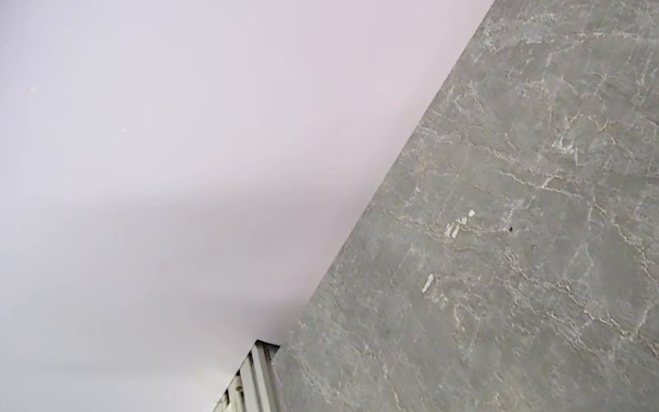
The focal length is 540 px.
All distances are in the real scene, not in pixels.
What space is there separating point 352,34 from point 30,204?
328 mm

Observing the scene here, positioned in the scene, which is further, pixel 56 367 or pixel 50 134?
pixel 56 367

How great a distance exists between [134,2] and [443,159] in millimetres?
285

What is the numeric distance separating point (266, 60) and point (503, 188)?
266 millimetres

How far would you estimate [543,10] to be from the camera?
46.8 cm

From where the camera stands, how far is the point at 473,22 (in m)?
0.580

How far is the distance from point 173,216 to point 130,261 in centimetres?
6.3

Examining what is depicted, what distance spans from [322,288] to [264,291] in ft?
0.264

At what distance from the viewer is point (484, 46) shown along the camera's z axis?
52.9 centimetres

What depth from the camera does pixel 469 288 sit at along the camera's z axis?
1.361 feet

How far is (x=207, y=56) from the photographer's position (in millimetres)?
563

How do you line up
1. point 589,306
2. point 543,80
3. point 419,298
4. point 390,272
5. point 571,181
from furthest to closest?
point 390,272
point 419,298
point 543,80
point 571,181
point 589,306

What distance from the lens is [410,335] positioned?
1.508 ft

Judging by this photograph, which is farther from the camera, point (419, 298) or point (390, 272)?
point (390, 272)

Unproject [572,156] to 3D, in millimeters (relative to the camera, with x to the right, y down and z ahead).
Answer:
(177, -35, 370)

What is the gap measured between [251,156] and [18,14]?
0.197 m

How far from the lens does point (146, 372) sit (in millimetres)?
699

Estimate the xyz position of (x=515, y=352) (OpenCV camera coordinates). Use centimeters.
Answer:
(12.7, 9.4, 34.8)

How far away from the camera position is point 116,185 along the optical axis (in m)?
0.600

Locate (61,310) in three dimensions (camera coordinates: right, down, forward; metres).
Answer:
(-0.253, 0.103, 0.647)

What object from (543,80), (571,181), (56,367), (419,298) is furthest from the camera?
(56,367)

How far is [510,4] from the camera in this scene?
51.8 cm

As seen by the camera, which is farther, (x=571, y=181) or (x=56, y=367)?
(x=56, y=367)
